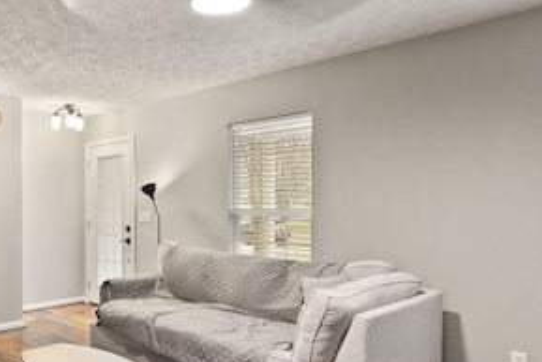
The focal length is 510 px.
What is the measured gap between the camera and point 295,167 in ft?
14.2

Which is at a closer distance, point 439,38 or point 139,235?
point 439,38

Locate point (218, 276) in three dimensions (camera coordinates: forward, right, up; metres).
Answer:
(4.01, -0.44, -0.77)

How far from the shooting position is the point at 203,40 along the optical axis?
350cm

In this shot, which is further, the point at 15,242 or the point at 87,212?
the point at 87,212

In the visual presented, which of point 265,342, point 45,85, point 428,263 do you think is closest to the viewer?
point 265,342

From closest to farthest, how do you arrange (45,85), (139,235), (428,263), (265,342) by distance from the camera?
(265,342) < (428,263) < (45,85) < (139,235)

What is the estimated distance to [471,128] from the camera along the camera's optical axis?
3532 mm

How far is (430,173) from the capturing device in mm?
3659

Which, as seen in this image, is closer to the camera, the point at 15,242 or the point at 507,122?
the point at 507,122

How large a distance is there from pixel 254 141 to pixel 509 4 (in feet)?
6.81

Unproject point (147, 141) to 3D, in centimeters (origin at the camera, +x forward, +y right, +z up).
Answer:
(537, -137, 42)

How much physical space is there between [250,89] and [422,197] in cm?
175

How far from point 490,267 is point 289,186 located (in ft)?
5.11

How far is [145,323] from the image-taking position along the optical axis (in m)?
3.39

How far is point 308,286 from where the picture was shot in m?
3.26

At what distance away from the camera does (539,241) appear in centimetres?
329

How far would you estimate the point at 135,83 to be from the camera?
4514 mm

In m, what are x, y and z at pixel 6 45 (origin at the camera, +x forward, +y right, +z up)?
(3.24, -1.82, 0.94)

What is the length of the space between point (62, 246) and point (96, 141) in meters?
1.36

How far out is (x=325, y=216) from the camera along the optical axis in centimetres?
409

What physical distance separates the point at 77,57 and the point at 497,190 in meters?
2.93

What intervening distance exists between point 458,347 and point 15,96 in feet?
14.1
